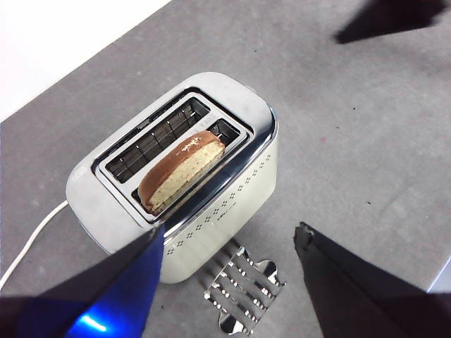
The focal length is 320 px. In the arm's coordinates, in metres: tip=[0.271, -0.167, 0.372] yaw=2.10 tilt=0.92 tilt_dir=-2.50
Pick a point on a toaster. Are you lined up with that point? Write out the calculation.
Toaster: pixel (224, 205)
Going straight down, the gripper lands at: (269, 327)
Offset right in the picture ≈ -0.039 m
Offset up in the picture ≈ 0.114 m
Picture right, in the arm's axes = (cos(yaw), sin(yaw)) = (cos(2.10), sin(2.10)) = (-0.505, 0.863)
Picture up, in the arm's axes = (-sin(yaw), cos(yaw)) = (-0.863, -0.505)
Move = offset right × picture right + offset up × picture up = -0.039 × (-0.505, 0.863) + 0.114 × (-0.863, -0.505) = (-0.079, -0.091) m
New position = tip + move = (0.271, -0.167) + (-0.079, -0.091) = (0.192, -0.258) m
Length of the move = √((-0.079)² + (-0.091)²) = 0.121 m
Lined up (within 0.02 m)? 0.121 ≥ 0.02, so no
